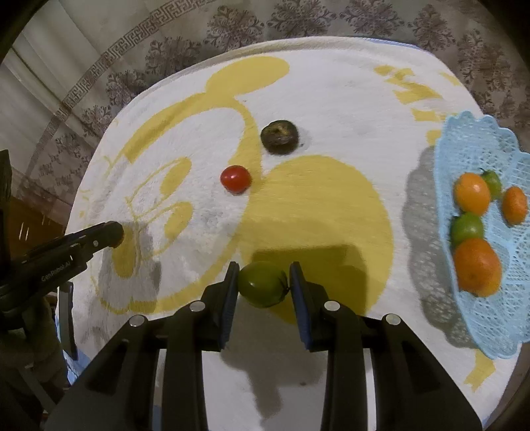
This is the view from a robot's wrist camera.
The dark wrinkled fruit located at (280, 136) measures 1.5 in across.
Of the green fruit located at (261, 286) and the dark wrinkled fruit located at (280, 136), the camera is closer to the green fruit.
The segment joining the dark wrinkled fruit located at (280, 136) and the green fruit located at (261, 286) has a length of 5.6 in.
